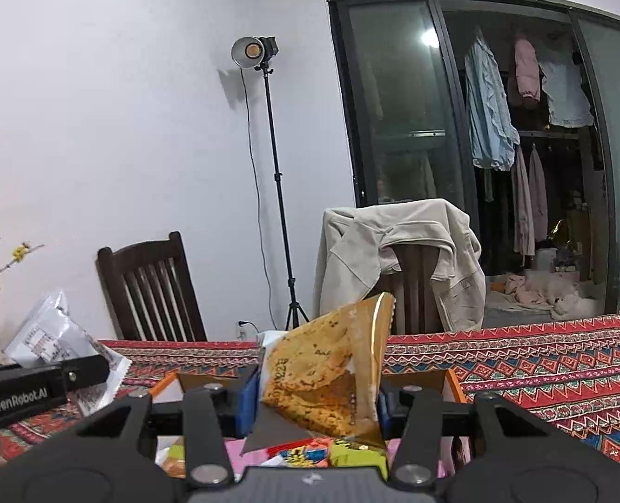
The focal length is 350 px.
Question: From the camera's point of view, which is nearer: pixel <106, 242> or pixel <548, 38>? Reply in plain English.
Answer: Pixel <106, 242> is nearer the lens.

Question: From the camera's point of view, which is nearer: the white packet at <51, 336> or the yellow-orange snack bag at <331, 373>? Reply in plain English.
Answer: The yellow-orange snack bag is nearer the lens.

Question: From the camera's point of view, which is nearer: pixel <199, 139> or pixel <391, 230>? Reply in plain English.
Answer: Pixel <391, 230> is nearer the lens.

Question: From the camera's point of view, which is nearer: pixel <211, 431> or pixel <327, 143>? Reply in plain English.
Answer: Pixel <211, 431> is nearer the lens.

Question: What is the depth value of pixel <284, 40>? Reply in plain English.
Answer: Pixel <284, 40> sits about 1.729 meters away.

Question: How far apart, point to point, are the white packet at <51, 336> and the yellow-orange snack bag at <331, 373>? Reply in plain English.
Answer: roughly 0.175 meters

